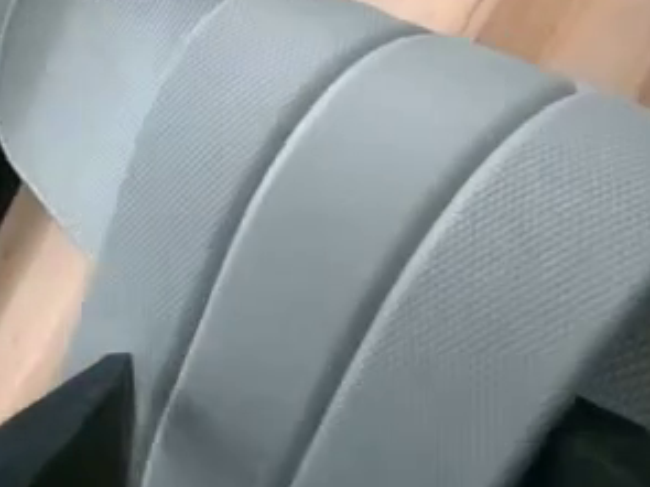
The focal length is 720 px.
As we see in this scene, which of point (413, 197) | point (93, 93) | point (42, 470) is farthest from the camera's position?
point (93, 93)

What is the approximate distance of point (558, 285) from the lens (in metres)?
0.08

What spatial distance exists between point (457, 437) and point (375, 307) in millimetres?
20

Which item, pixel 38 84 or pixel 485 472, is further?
pixel 38 84

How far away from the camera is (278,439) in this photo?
93 mm

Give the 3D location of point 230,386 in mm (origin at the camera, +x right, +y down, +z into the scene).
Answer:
(-13, 20, 97)

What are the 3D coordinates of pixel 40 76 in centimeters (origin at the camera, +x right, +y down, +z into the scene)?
(-7.1, -4.2, 17.1)

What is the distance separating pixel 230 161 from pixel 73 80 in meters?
0.08

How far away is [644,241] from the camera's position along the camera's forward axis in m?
0.08

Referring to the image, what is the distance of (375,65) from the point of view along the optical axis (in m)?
0.10

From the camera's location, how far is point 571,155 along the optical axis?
0.276 ft

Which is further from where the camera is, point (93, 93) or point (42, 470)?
point (93, 93)

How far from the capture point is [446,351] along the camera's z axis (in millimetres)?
83

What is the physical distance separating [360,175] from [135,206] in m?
0.04

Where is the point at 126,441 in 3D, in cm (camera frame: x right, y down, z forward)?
(-2.7, 2.7, 9.3)

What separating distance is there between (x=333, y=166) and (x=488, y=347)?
0.03 meters

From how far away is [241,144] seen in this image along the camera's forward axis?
0.343 ft

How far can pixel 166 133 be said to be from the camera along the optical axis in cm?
10.7

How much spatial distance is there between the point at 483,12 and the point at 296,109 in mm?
91

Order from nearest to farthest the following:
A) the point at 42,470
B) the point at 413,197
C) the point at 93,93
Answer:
the point at 42,470, the point at 413,197, the point at 93,93

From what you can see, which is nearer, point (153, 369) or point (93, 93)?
point (153, 369)

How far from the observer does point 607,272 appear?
79 millimetres

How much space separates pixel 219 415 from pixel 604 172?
0.186 ft
